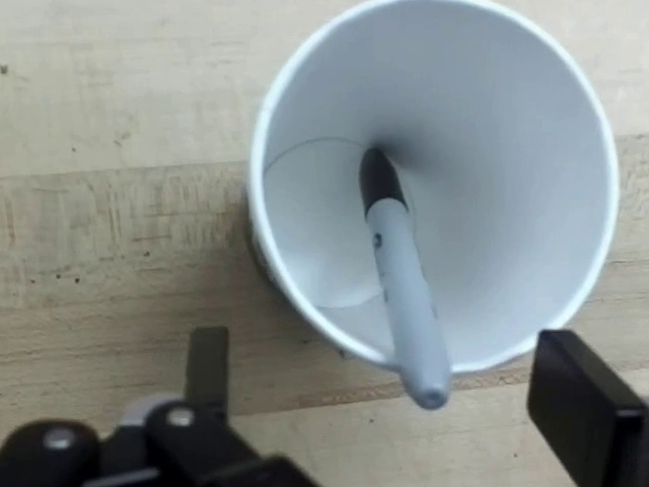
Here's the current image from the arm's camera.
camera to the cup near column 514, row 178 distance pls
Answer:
roughly 0.217 meters
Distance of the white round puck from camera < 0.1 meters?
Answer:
The camera can't see the white round puck from here.
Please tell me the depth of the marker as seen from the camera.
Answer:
roughly 0.184 meters
